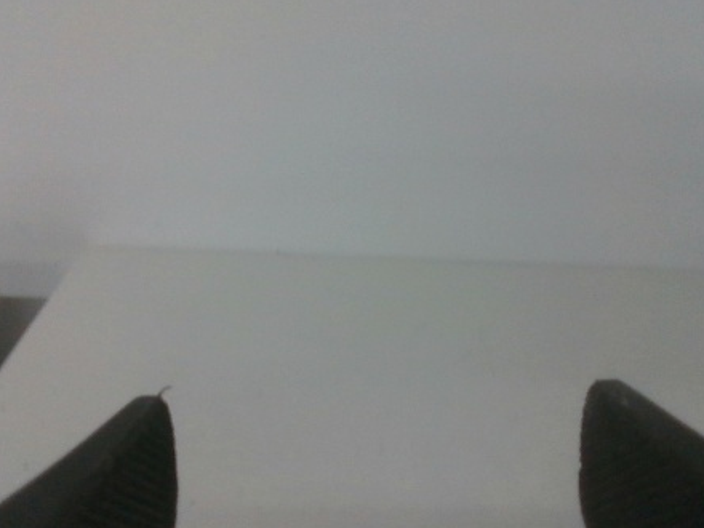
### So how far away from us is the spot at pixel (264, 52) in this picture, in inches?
Around 23.0 in

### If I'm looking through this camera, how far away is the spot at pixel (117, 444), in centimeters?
Around 9.8 cm

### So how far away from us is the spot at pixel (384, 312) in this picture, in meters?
Around 0.583 m

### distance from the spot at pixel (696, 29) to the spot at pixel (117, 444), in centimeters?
Around 62.2 cm

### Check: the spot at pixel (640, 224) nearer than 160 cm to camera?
Yes

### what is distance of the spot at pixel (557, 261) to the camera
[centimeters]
Around 68.7 cm

